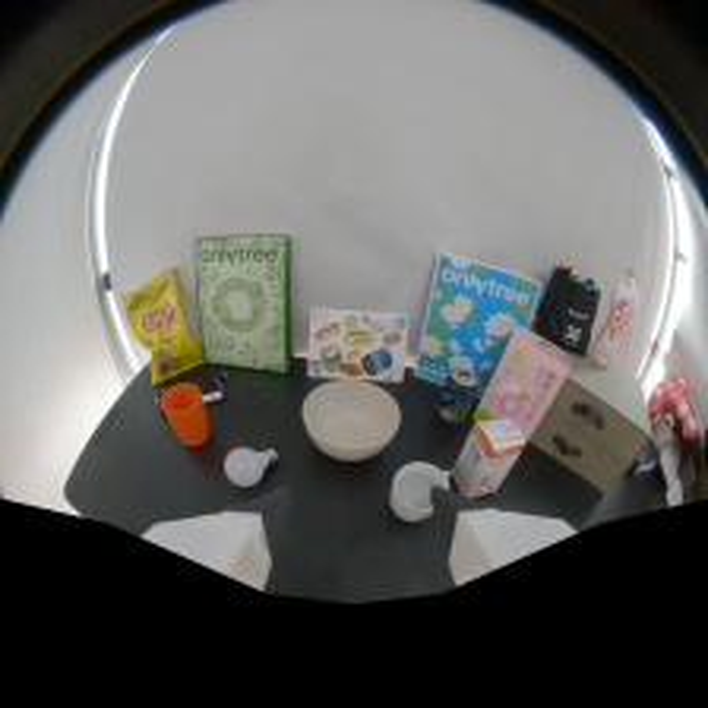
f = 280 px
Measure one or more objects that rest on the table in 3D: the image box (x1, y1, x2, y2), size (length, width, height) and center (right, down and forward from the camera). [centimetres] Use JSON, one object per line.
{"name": "white light bulb", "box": [224, 446, 278, 487], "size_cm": [8.1, 4.6, 6.4], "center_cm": [-14.7, 16.4, 36.1]}
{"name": "white cup", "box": [389, 461, 449, 522], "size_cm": [8.0, 7.1, 7.3], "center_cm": [8.2, 19.7, 33.2]}
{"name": "orange cup", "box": [161, 382, 209, 446], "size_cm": [7.3, 7.3, 9.2], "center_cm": [-28.3, 10.9, 40.0]}
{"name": "beige bowl", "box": [303, 382, 401, 461], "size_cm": [14.9, 14.7, 7.8], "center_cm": [-0.2, 11.8, 43.4]}

